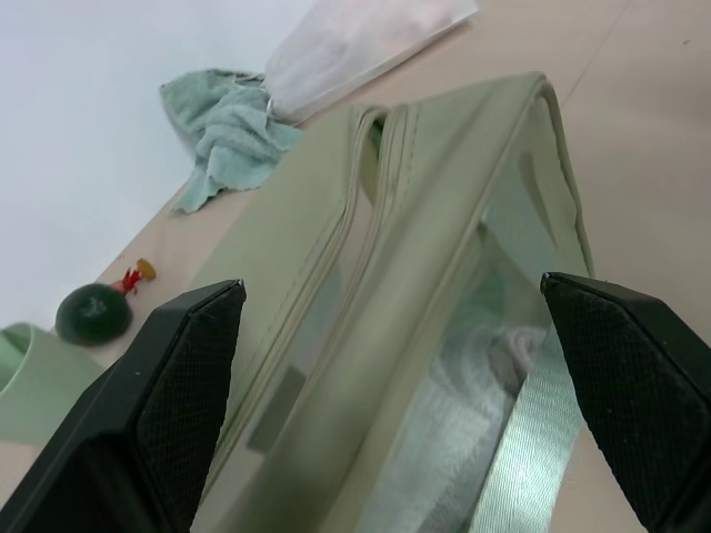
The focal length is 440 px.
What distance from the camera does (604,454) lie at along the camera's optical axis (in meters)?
0.08

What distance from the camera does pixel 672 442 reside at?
6.3 cm

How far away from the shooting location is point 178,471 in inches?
2.57

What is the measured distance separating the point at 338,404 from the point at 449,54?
43.3cm

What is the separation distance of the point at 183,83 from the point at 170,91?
0.056 feet

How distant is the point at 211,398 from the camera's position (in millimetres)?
78

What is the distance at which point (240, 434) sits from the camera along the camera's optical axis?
0.338 feet

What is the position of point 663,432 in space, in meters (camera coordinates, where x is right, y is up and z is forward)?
(0.046, -0.025, 0.064)

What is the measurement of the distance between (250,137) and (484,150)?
365 millimetres

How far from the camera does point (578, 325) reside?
0.09 m

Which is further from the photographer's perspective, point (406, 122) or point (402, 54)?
point (402, 54)

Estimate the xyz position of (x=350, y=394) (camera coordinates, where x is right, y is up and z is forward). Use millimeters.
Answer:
(-1, -29, 100)

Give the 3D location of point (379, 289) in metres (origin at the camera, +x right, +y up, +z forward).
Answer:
(0.006, -0.006, 0.113)

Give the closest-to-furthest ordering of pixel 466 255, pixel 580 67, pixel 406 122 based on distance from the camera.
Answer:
pixel 466 255 < pixel 406 122 < pixel 580 67

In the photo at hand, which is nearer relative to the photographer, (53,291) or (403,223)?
(403,223)

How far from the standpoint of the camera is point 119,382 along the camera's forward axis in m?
0.06

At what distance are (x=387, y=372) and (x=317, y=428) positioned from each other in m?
0.02

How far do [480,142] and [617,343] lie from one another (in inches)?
2.95

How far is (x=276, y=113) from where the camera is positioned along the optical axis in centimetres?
46.7

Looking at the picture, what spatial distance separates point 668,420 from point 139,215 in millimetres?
540

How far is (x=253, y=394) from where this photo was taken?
0.357 ft

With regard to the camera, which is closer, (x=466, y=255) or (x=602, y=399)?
(x=602, y=399)

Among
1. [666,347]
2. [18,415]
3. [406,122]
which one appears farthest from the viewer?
[18,415]
